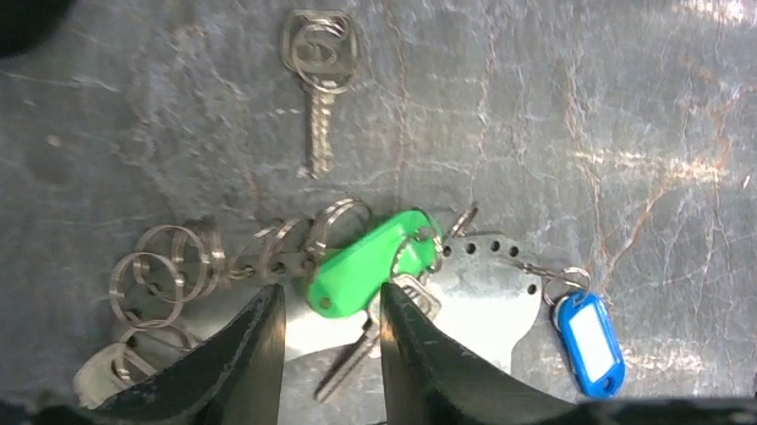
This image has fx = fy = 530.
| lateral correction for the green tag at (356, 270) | 0.3 in to the right. |
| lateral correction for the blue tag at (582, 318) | 3.8 in to the right. |
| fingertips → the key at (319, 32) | 3.3 in. |
